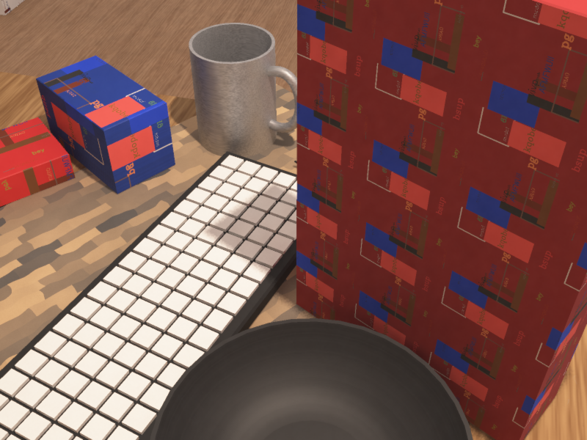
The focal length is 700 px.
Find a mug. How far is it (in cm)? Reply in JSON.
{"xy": [238, 89], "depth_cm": 64.9}
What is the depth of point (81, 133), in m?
0.653
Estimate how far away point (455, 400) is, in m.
0.439
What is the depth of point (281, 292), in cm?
56.5
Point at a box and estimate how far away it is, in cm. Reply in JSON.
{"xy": [108, 122], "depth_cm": 61.8}
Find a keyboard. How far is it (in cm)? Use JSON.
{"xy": [156, 309], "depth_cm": 53.3}
